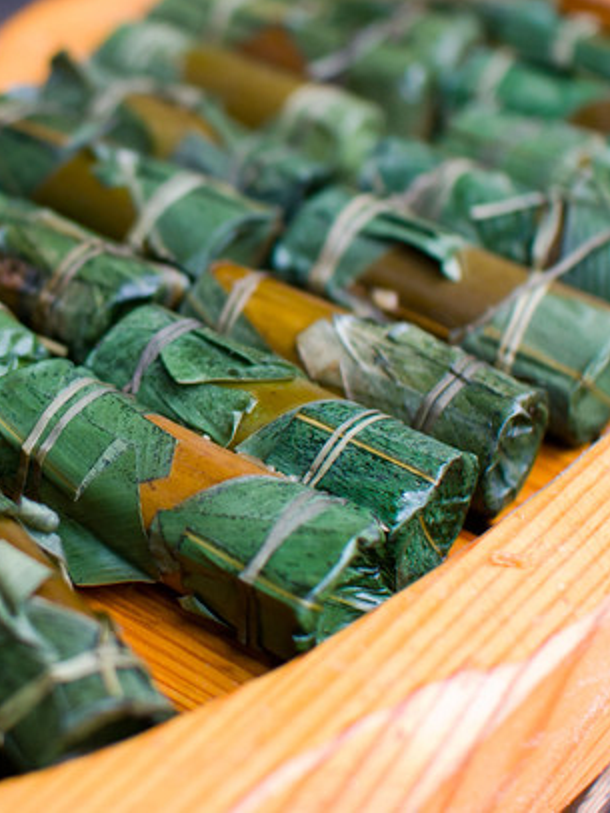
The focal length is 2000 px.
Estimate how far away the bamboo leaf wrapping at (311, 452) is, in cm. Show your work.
Opposite edges: (125, 313), (452, 545)
Real size ≈ 14.5 cm
Size in the image = sqrt((452 - 125)^2 + (545 - 313)^2) = 401 px
Distance = focal length * real size / size in the image = 2000 * 14.5 / 401 = 72.3 cm
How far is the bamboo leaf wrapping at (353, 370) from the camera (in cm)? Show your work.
Opposite edges: (216, 263), (525, 482)
Real size ≈ 14.3 cm
Size in the image = sqrt((525 - 216)^2 + (482 - 263)^2) = 379 px
Distance = focal length * real size / size in the image = 2000 * 14.3 / 379 = 75.5 cm
